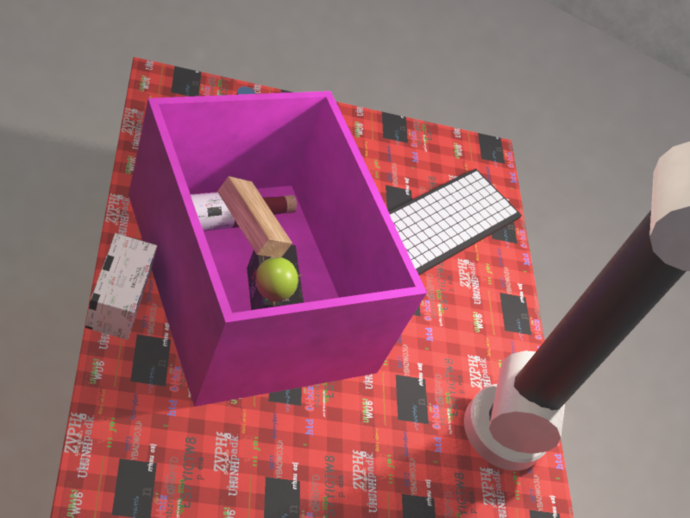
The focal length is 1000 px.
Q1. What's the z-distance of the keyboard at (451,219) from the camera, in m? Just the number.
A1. 1.81

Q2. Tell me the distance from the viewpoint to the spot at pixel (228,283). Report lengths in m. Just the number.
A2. 1.59

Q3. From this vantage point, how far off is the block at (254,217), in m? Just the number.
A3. 1.45

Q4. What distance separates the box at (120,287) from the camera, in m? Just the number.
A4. 1.44

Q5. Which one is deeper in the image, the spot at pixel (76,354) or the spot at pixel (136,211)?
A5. spot at pixel (76,354)

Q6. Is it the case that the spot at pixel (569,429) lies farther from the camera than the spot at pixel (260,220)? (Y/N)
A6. Y.

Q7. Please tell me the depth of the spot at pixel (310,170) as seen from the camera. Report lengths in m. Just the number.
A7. 1.68

